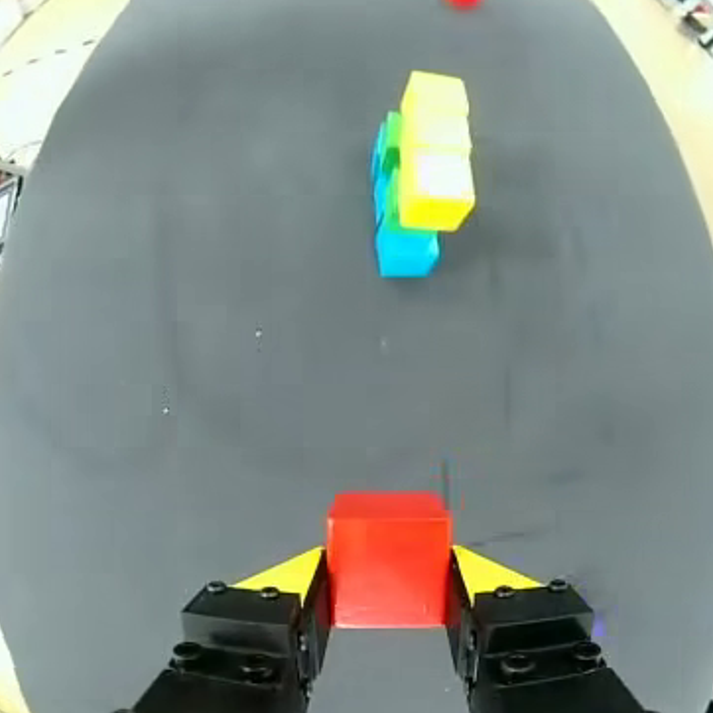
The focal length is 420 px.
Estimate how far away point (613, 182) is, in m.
0.31
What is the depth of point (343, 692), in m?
0.22
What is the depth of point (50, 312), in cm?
20.5
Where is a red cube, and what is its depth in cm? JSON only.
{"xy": [388, 560], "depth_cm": 9.5}
